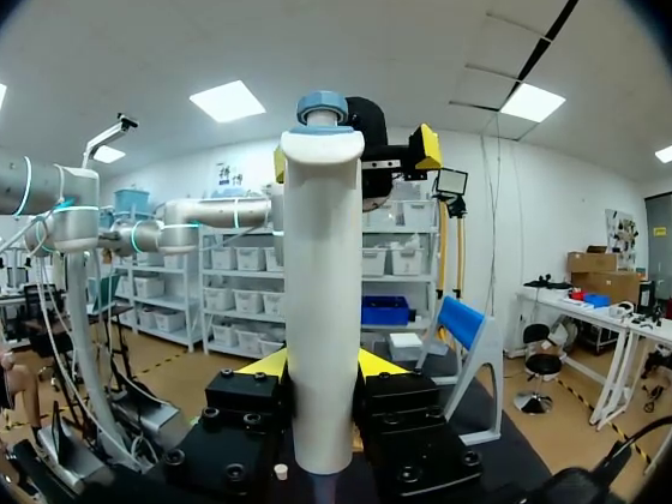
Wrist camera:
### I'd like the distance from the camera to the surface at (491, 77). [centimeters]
146.8 cm, roughly.

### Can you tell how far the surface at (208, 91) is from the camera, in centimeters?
It's 176.5 cm away.

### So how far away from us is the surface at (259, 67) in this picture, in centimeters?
Its depth is about 160.1 cm.

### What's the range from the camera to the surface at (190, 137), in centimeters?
Roughly 265.3 cm from the viewpoint.

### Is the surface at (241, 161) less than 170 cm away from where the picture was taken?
nope

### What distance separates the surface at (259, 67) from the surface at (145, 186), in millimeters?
Roughly 3018 mm.

